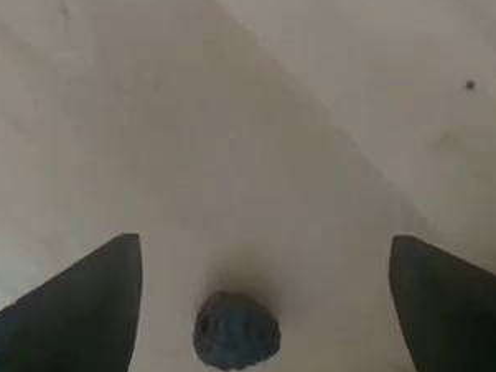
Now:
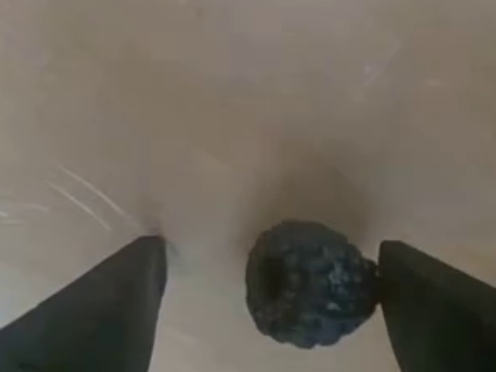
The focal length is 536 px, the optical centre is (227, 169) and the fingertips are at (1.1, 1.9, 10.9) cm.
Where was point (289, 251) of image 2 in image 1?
[218, 308]
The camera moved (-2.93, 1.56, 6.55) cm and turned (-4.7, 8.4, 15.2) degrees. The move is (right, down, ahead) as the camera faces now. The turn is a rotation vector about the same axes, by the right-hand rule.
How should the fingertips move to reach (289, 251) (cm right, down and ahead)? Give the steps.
Match in image 1: (218, 308)
Lens distortion: small
Corrected for the turn = (218, 308) rotated by (4.7, -8.4, -15.2) degrees = (171, 271)
Parallax in x = 171 - 289 = -118 px
Pixels from centre = 171 - 227 = -56 px
Depth = (focal length * move right - pixels from centre * move ahead) / parallax = (536 * (-2.93) - (-56) * 6.55) / (-118) = (-1570.48 - (-366.8)) / (-118) = -1203.68 / (-118) = 10.2 cm
Right of the camera = (x - centre x) * depth / focal length = (289 - 227) * 10.2 / 536 = 1.2 cm
Down from the camera = (y - centre y) * depth / focal length = (251 - 169) * 10.2 / 536 = 1.6 cm
From the fingertips = (right, down, depth) - fingertips = (1.2, 1.6, 10.2) - (1.1, 1.9, 10.9) = (0.1, -0.3, -0.7) cm
Would the fingertips close on that exact spot? yes
